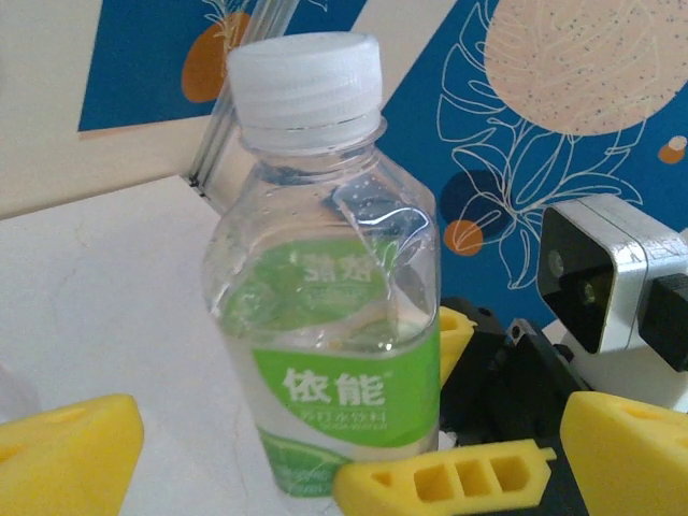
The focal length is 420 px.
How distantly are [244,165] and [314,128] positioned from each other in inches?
29.51

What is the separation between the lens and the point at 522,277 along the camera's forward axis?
0.644 metres

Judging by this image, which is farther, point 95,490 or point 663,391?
point 663,391

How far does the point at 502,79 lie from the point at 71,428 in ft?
2.023

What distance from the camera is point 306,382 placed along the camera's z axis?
0.117 metres

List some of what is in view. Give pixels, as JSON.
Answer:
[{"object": "upright clear green-labelled plastic bottle", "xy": [334, 302]}]

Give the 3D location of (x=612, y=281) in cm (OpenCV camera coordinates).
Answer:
(7.9, 0.7, 12.4)

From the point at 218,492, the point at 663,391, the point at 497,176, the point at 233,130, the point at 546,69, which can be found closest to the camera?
the point at 663,391

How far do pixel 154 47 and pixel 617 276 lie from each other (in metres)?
0.616

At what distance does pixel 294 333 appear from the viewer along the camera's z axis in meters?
0.112

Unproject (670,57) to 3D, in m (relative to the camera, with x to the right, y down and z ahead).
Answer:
(0.373, -0.229, 0.480)

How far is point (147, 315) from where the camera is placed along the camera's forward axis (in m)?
0.581

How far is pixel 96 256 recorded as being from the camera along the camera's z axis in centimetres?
59.7

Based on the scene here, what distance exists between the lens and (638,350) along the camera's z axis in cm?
13.8

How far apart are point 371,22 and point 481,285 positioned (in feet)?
1.426

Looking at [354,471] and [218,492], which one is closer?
[354,471]

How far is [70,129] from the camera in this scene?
546 mm

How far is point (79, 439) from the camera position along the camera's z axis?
74 mm
